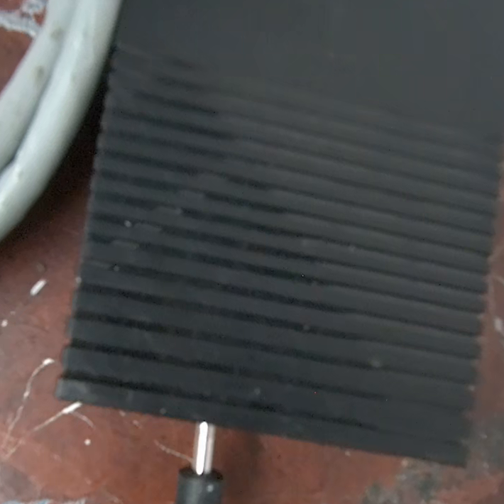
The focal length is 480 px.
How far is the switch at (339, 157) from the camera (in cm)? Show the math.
Actual size ≈ 6.7 cm
Edge pixels: (101, 123), (498, 180)
Size in pixels = √((498 - 101)² + (180 - 123)²) = 401 px
Depth = focal length · actual size / size in pixels = 480 · 6.7 / 401 = 8.0 cm
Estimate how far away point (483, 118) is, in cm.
8.2
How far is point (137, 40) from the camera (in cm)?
7.4
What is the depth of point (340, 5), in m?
0.08
